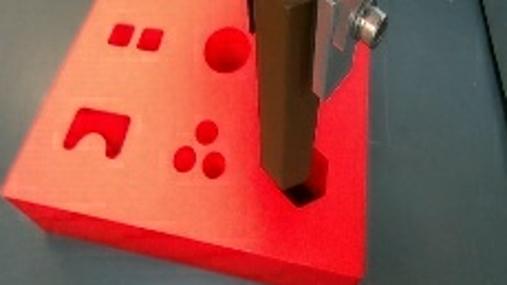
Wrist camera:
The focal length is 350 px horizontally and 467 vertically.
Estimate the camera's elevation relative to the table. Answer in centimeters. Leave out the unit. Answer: 24.9
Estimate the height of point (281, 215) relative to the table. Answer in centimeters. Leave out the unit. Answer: 4.9
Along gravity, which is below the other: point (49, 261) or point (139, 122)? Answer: point (49, 261)
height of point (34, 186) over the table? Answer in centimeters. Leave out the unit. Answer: 4.9
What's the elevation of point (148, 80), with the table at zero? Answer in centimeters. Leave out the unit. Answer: 4.9
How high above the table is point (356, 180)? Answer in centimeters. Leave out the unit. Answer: 4.9
